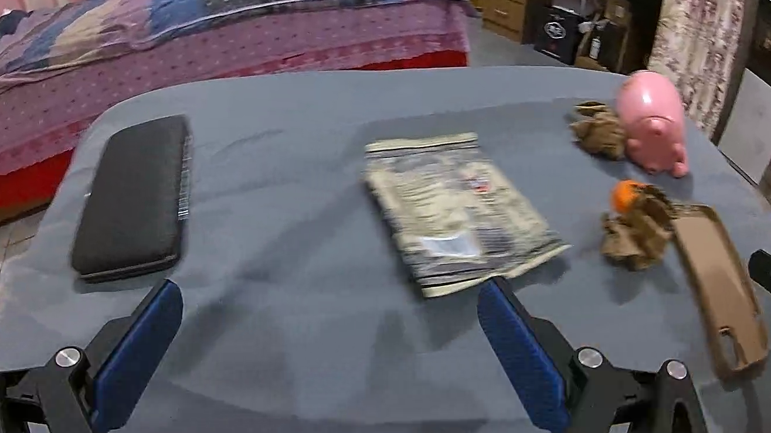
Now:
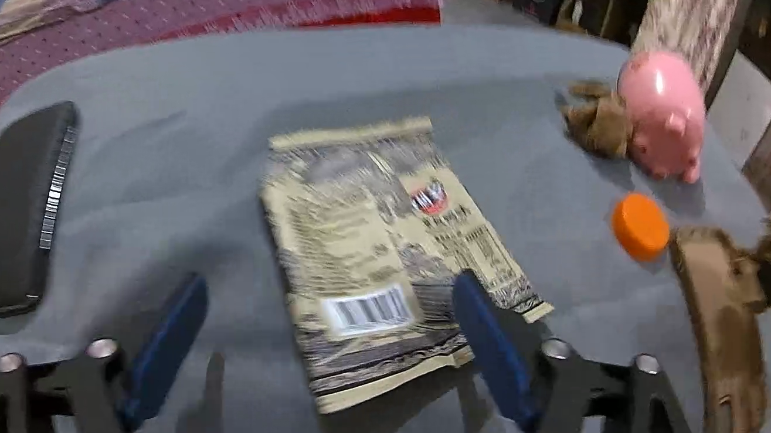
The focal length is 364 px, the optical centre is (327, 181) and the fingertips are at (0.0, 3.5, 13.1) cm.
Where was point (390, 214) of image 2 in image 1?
[454, 190]
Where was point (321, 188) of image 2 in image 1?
[406, 175]
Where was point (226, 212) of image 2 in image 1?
[338, 193]
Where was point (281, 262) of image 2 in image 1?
[387, 217]
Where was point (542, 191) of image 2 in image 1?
[558, 180]
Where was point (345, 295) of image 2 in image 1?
[432, 236]
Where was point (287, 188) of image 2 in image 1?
[383, 175]
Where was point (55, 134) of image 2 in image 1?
[175, 138]
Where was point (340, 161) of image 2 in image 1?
[416, 159]
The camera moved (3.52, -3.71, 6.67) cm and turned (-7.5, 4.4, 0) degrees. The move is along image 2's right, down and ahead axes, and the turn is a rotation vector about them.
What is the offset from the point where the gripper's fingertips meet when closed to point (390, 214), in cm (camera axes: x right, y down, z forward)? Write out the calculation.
In image 1: (454, 190)
Lens distortion: small
Without the rotation = (454, 190) rotated by (7.5, -4.4, 0) degrees = (424, 143)
Parallax in y = 143 − 214 = -71 px
Pixels from centre = 143 − 181 = -38 px
Depth = (focal length × move down − pixels from centre × move ahead) ÷ parallax = (364 × (-3.71) − (-38) × 6.67) ÷ (-71) = (-1350.44 − (-253.46)) ÷ (-71) = -1096.98 ÷ (-71) = 15.5 cm
Right of the camera = (x − centre x) × depth ÷ focal length = (390 − 327) × 15.5 ÷ 364 = 2.7 cm
Down from the camera = (y − centre y) × depth ÷ focal length = (214 − 181) × 15.5 ÷ 364 = 1.4 cm
Offset = (right, down, depth) − fingertips = (2.7, 1.4, 15.5) − (0.0, 3.5, 13.1) = (2.7, -2.1, 2.4) cm
Between the fingers? no
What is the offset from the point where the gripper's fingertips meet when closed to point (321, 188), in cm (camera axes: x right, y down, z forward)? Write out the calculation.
In image 1: (406, 175)
Lens distortion: small
Without the rotation = (406, 175) rotated by (7.5, -4.4, 0) degrees = (378, 127)
Parallax in y = 127 − 188 = -61 px
Pixels from centre = 127 − 181 = -54 px
Depth = (focal length × move down − pixels from centre × move ahead) ÷ parallax = (364 × (-3.71) − (-54) × 6.67) ÷ (-61) = (-1350.44 − (-360.18)) ÷ (-61) = -990.26 ÷ (-61) = 16.2 cm
Right of the camera = (x − centre x) × depth ÷ focal length = (321 − 327) × 16.2 ÷ 364 = -0.3 cm
Down from the camera = (y − centre y) × depth ÷ focal length = (188 − 181) × 16.2 ÷ 364 = 0.3 cm
Offset = (right, down, depth) − fingertips = (-0.3, 0.3, 16.2) − (0.0, 3.5, 13.1) = (-0.3, -3.2, 3.1) cm
Between the fingers? no
